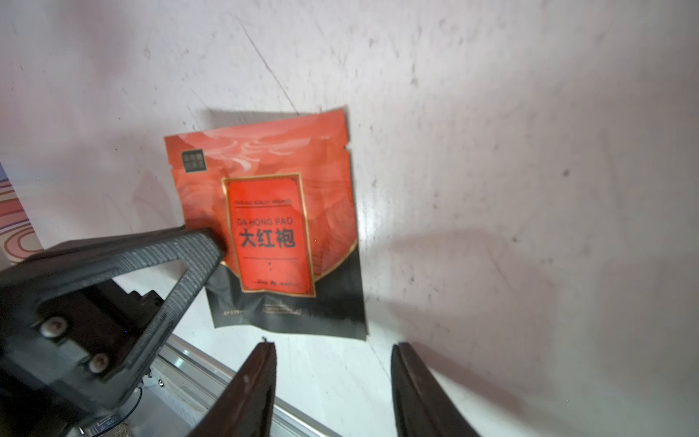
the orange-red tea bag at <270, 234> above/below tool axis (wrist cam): 3.3 cm up
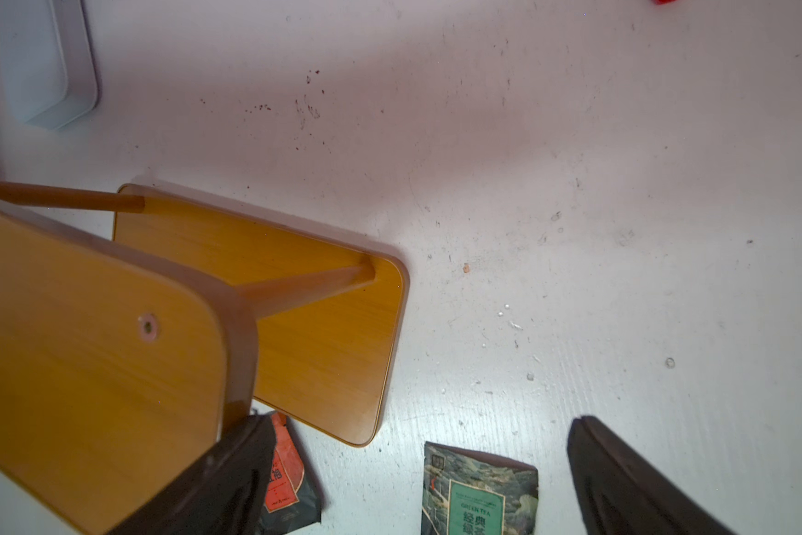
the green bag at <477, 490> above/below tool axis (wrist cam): 14.3 cm down
